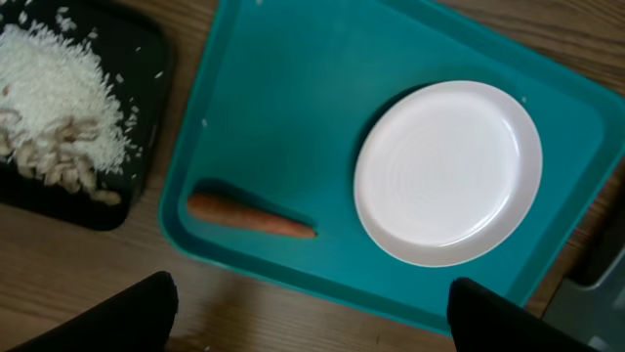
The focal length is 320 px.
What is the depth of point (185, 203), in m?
0.312
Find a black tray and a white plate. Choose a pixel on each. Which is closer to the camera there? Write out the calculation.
Black tray: at (129, 30), depth ≈ 26.7 cm
White plate: at (450, 165), depth ≈ 31.8 cm
Compare the depths: 26.7 < 31.8
Answer: black tray
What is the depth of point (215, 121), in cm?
29.3
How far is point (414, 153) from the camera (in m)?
0.312
